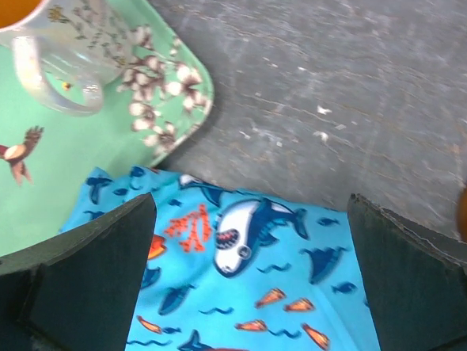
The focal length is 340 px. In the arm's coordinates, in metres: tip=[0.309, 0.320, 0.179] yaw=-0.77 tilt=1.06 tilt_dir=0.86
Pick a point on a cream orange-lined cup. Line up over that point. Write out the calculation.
Cream orange-lined cup: pixel (42, 12)
Where the gripper would land: (269, 210)
Offset right in the image ≈ -0.150 m
Offset up in the image ≈ 0.130 m
Image right, in the arm's axes = (cos(yaw), sin(yaw)) = (cos(-0.77), sin(-0.77)) = (0.718, -0.696)
Image up, in the arm's axes = (-sin(yaw), cos(yaw)) = (0.696, 0.718)
Move = offset right · image right + offset up · image up = -0.150 · (0.718, -0.696) + 0.130 · (0.696, 0.718) = (-0.017, 0.198) m
Target = tip + move = (0.309, 0.320) + (-0.017, 0.198) = (0.292, 0.518) m
Distance to move = √((-0.017)² + 0.198²) = 0.199 m
Lined up before moving (within 0.02 m)? 0.199 ≥ 0.02, so no
